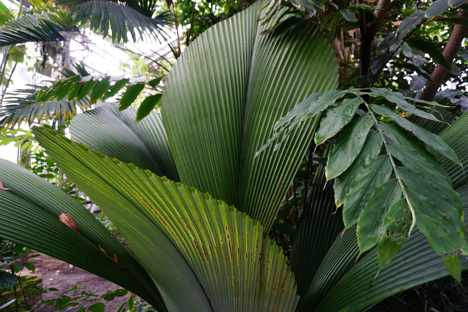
is the spot at <43, 133> nearer to camera compared to the small green leaflet @ <419, 133>
(Y/N)
Answer: N
When you look at this picture and think about how far things are from the camera, which would you say is nearer, the spot at <366, 217> or the spot at <178, 227>?
Answer: spot at <366, 217>
Can you estimate how far the small green leaflet @ <419, 133> is from the spot at <366, 217> in metres?
Answer: 0.267
Depth reading at the spot at <199, 200> in metres?
Answer: 0.758
